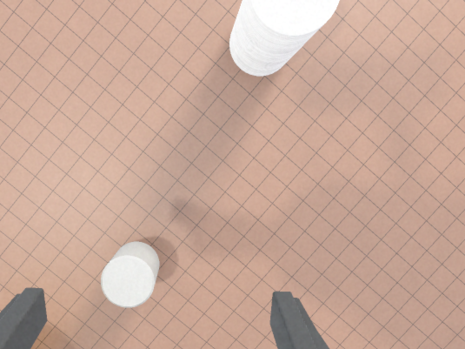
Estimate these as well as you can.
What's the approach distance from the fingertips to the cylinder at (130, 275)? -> 9.1 cm
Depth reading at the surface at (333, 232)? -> 26.7 cm
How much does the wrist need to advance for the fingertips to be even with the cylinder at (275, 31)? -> 8.1 cm
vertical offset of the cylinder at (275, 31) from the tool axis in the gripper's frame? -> 8.9 cm up
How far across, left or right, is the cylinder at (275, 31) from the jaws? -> 4.8 cm to the right
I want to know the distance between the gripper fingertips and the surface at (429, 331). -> 24.0 cm
